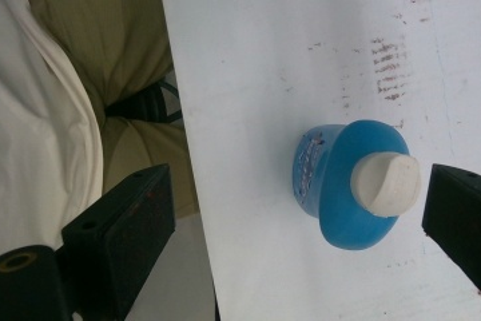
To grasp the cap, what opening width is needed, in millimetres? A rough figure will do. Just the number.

31

